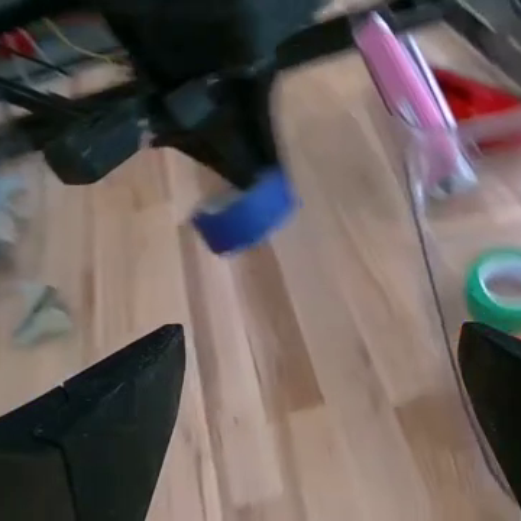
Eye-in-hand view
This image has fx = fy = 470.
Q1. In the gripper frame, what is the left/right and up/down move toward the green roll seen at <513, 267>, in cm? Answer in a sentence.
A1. Shift 16.1 cm to the right and 7.3 cm down.

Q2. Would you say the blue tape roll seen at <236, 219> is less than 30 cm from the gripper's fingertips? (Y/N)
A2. Y.

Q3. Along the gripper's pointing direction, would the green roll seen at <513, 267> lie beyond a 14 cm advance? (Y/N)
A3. Y.

